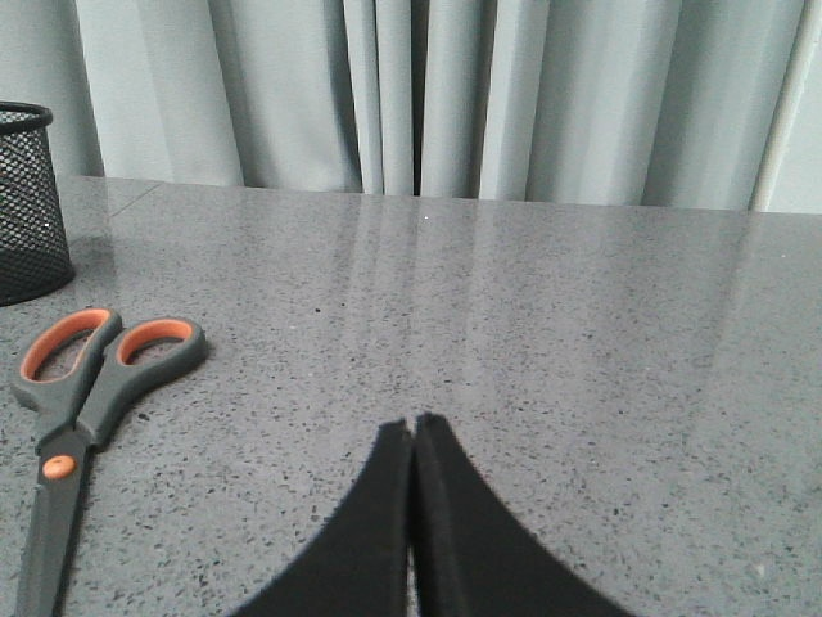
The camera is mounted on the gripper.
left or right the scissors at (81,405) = left
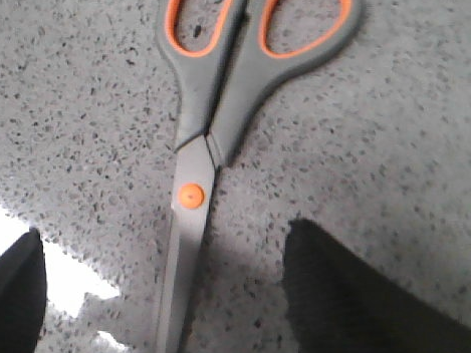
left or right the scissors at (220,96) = right
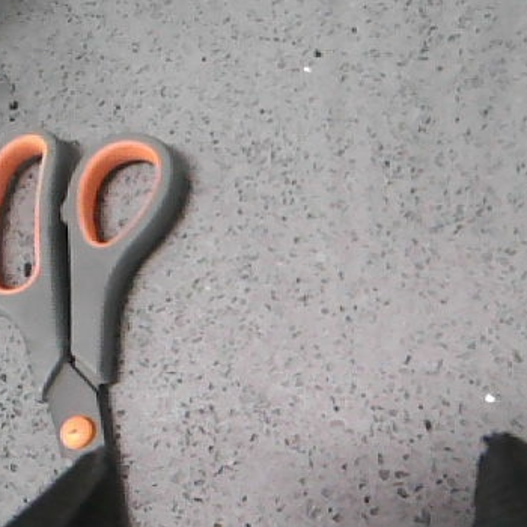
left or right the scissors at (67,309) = left
